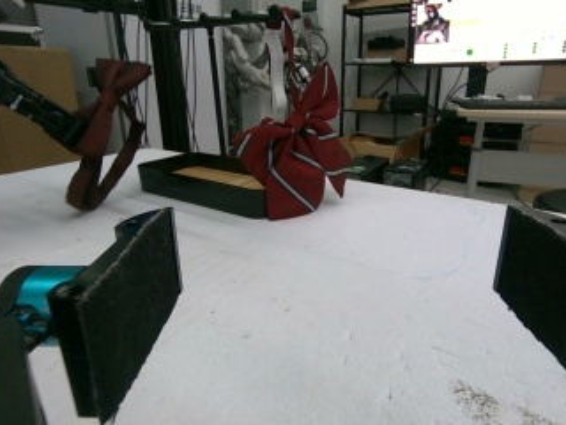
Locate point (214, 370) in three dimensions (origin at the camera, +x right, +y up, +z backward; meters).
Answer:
(-0.033, -0.077, -0.187)

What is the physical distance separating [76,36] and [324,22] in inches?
76.97

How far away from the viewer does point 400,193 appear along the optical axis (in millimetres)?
439

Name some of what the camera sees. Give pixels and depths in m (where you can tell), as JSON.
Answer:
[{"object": "striped bow", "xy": [294, 154], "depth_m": 0.365}, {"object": "maroon bow tie", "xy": [103, 114]}]

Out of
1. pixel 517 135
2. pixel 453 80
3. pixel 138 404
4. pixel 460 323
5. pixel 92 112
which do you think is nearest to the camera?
pixel 138 404

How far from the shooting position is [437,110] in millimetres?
2760

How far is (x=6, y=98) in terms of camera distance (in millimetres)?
304

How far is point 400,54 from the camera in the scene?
2.813m

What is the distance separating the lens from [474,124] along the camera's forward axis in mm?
2544

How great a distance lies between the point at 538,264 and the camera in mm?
85

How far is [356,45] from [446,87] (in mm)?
829

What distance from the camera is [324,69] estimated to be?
0.358 meters

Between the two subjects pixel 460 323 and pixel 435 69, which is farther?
pixel 435 69

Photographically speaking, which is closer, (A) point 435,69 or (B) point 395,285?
(B) point 395,285

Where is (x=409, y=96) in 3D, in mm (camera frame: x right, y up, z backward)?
(948, 867, -2835)

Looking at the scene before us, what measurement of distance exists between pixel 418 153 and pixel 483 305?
2.742 meters

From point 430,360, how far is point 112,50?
7.530ft

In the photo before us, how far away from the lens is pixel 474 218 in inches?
14.16
